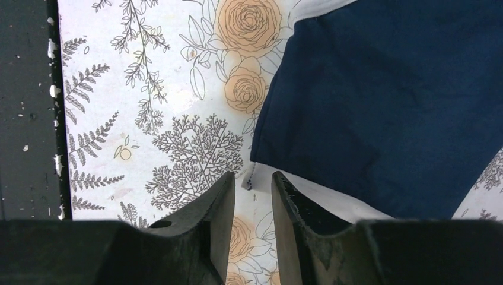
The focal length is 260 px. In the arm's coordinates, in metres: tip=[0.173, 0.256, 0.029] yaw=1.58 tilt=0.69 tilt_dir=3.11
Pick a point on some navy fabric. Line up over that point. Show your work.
Navy fabric: pixel (379, 123)
Spot straight below the gripper: (251, 165)
Offset right in the image: about 0.085 m
Offset up in the image: about 0.028 m
Image right, in the arm's axes = (cos(yaw), sin(yaw)) = (cos(1.58), sin(1.58)) = (-0.009, 1.000)
Image up, in the arm's axes = (-sin(yaw), cos(yaw)) = (-1.000, -0.009)
Move = offset right * image right + offset up * image up = 0.085 * (-0.009, 1.000) + 0.028 * (-1.000, -0.009) = (-0.029, 0.085) m
Goal = tip + move = (0.173, 0.256) + (-0.029, 0.085) = (0.144, 0.341) m
Length of the move = sqrt((-0.029)^2 + 0.085^2) = 0.090 m
Already lined up (within 0.02 m)? 0.090 >= 0.02, so no
